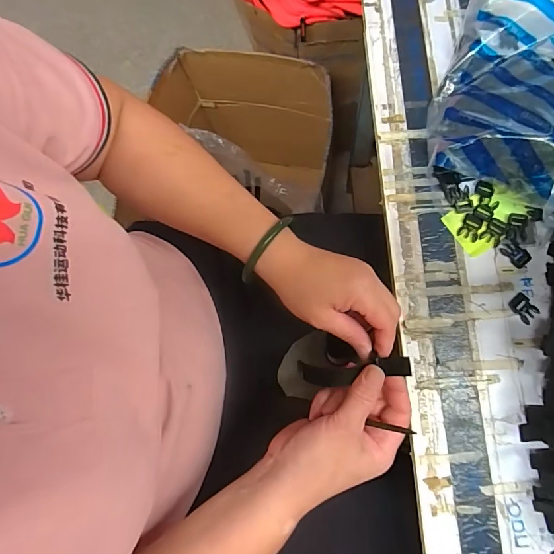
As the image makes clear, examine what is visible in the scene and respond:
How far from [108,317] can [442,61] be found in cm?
50.0

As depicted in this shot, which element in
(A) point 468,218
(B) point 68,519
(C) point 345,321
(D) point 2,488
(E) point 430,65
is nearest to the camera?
(D) point 2,488

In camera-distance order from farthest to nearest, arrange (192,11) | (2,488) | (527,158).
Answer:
(192,11) → (527,158) → (2,488)

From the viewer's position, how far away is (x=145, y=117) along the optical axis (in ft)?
1.103

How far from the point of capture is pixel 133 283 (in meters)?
0.275

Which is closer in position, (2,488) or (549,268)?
(2,488)

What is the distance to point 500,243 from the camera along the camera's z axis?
418 mm

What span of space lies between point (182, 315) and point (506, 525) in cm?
37.4

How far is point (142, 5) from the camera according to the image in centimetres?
170.3

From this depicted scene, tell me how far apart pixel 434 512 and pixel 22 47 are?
0.494 m

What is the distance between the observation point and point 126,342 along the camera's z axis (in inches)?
10.55

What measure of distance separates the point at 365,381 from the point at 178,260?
0.249 metres

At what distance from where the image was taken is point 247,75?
93.5 cm

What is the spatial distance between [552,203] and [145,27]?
1804 millimetres

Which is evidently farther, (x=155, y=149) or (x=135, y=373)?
(x=155, y=149)

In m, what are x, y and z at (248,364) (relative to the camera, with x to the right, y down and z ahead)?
(-0.032, 0.106, 0.490)

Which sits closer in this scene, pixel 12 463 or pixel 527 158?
pixel 12 463

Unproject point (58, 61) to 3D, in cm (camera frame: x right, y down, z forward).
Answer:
(-14.5, -14.6, 27.4)

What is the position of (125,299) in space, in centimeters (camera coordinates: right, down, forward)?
(-9.6, 1.4, 26.7)

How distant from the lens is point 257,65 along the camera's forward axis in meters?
0.889

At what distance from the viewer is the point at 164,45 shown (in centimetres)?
157.6

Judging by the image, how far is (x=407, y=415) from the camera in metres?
0.312

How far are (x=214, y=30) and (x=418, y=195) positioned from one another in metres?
1.459
